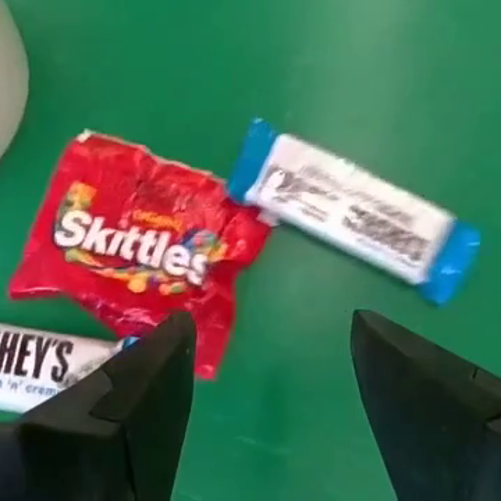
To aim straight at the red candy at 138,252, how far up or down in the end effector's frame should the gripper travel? Up by 0.001 m
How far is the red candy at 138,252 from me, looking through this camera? 0.160 m
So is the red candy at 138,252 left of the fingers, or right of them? Left
